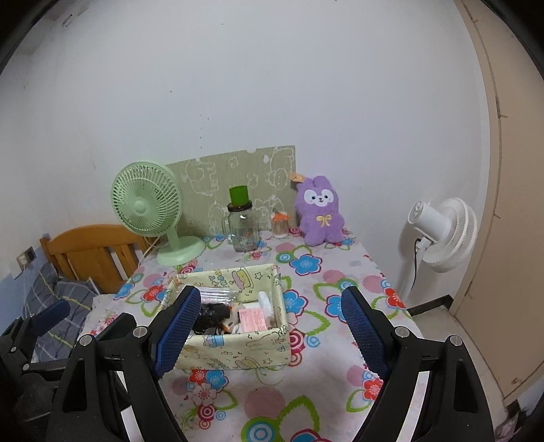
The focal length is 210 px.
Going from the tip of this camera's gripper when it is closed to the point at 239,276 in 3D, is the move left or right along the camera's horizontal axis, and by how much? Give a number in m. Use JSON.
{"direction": "left", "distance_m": 0.056}

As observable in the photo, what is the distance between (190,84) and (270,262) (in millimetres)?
621

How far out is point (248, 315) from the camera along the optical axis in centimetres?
32.6

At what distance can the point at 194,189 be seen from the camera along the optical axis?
67.9 cm

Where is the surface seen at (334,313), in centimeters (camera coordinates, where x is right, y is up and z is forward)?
(12.2, -15.3, 36.4)

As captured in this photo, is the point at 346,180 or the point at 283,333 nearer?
the point at 283,333

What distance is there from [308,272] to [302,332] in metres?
0.18

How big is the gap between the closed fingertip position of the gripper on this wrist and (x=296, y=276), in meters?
0.37

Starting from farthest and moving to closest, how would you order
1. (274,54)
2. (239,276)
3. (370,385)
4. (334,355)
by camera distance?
(274,54) → (239,276) → (334,355) → (370,385)

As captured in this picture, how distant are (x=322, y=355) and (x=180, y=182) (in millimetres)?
662

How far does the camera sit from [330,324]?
34.0 cm

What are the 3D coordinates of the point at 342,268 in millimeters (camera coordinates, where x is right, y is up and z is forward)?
(175, -87, 486)

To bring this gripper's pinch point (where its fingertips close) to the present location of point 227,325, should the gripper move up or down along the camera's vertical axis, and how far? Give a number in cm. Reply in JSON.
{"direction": "down", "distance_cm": 11.1}

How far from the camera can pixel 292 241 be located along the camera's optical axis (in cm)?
64.1

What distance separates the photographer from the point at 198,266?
1.864 feet

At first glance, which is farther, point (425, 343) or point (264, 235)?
point (264, 235)

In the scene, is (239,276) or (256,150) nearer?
(239,276)

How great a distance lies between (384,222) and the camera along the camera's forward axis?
0.75m

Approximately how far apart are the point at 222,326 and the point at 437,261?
0.70 m

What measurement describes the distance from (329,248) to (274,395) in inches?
16.89

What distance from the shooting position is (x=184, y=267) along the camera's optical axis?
0.57 metres

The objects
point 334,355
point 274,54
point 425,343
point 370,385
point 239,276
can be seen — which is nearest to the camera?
point 425,343

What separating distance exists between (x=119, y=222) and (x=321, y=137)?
837 mm

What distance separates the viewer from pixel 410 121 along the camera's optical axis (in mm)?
577

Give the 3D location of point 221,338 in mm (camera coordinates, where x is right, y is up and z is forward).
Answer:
(-60, -130, 230)

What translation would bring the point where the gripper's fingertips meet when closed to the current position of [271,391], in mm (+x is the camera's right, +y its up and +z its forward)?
(0, -191, 109)

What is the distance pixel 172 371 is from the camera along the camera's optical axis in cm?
26.9
